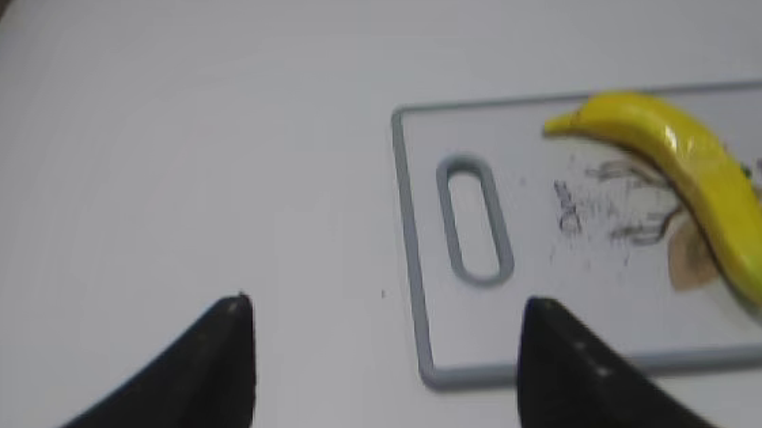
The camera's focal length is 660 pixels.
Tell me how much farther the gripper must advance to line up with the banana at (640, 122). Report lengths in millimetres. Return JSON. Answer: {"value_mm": 342}
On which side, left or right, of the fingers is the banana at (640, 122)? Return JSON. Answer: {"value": "right"}
